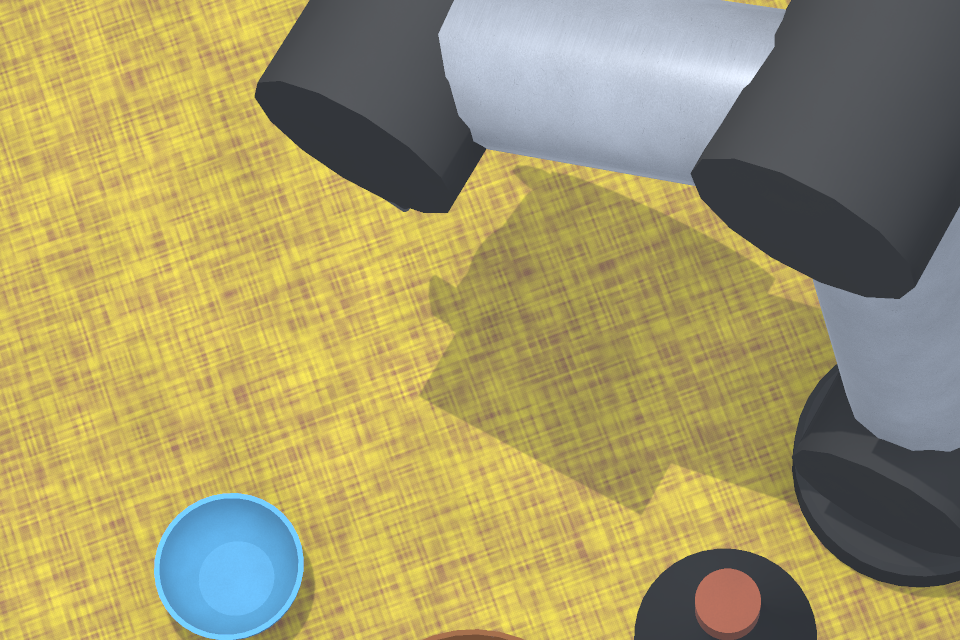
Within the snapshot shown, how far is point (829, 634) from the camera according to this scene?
1624 mm

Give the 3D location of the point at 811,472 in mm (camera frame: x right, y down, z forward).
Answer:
(177, 82, 1546)

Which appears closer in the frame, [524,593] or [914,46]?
[914,46]

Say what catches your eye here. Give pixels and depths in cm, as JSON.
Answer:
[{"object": "bowl", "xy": [229, 566], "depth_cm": 165.5}]

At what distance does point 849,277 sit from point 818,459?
0.289 meters

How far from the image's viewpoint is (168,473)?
5.509 feet

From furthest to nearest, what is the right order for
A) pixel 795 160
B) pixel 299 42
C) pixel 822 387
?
pixel 822 387
pixel 299 42
pixel 795 160

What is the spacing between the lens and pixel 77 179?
174.2 centimetres

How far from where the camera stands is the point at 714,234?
170.4 cm

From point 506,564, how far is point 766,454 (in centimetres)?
16.2

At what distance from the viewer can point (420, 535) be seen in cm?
165.7

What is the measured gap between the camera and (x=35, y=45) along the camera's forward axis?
1.772 m

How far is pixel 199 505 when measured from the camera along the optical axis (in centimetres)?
163.6

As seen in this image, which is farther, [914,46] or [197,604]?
[197,604]

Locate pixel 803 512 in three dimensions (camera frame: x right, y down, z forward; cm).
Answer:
(18.3, 10.9, 163.8)

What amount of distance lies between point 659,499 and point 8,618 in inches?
14.93

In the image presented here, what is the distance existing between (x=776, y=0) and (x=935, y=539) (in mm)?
382

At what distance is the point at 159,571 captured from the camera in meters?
1.626
